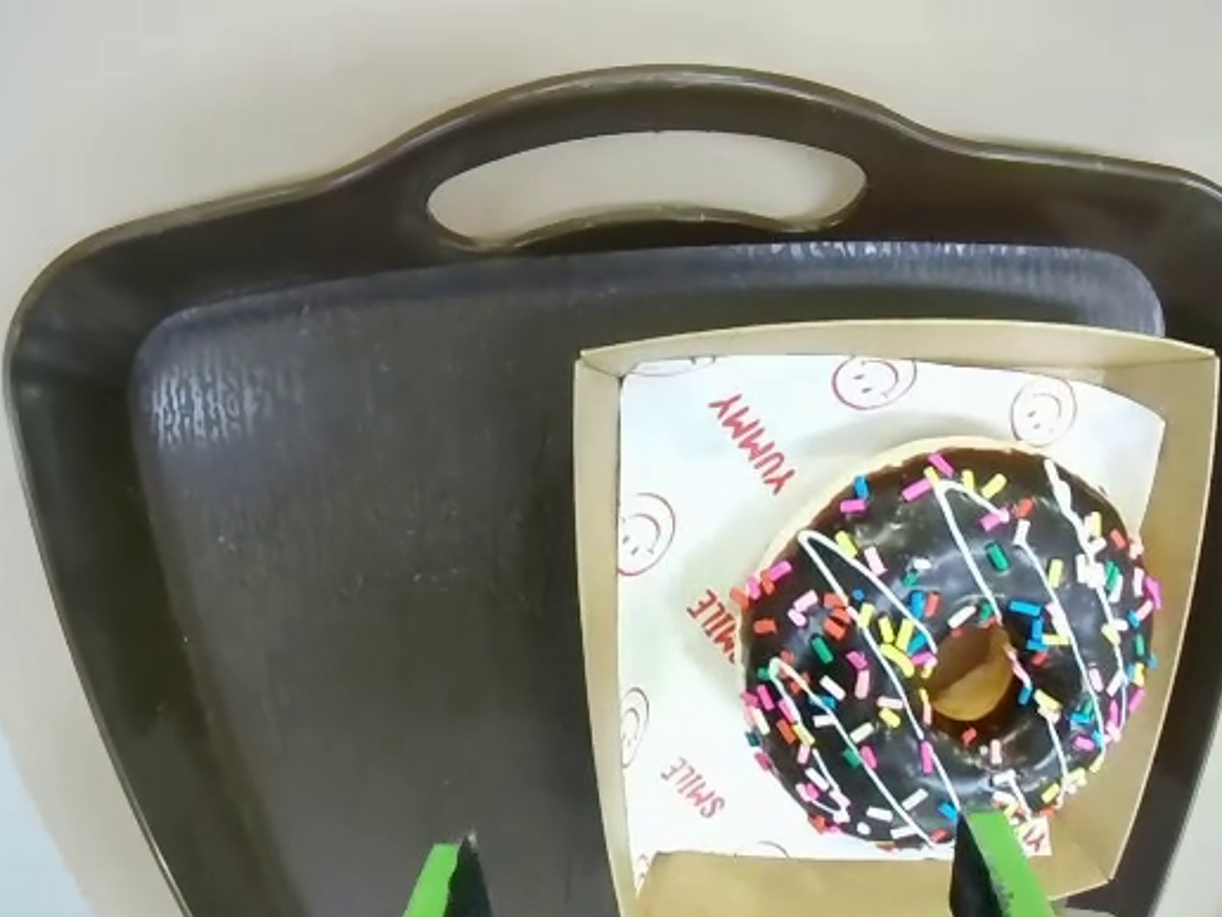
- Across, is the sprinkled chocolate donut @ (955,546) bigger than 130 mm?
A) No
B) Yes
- A) No
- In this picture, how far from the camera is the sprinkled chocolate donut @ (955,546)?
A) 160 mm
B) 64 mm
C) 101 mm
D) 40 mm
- A) 160 mm
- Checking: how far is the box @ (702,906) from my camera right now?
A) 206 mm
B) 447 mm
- A) 206 mm
